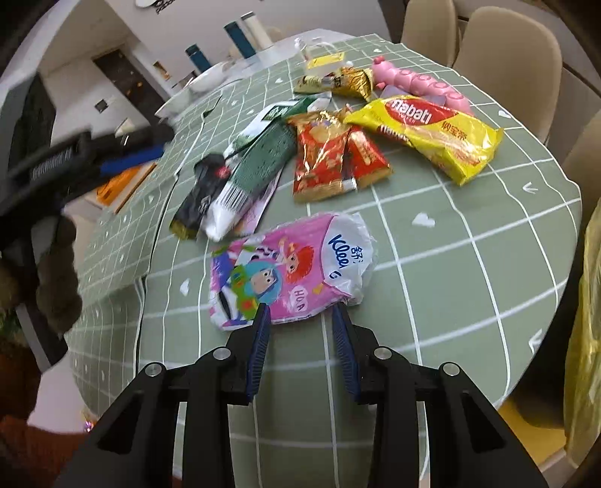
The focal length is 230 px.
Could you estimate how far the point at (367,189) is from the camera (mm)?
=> 160mm, roughly.
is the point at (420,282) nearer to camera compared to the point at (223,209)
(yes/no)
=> Yes.
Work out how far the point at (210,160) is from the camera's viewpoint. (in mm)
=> 176mm from the camera.
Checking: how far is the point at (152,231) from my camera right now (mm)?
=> It's roughly 271mm from the lens.
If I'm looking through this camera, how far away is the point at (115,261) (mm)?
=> 300mm or so.
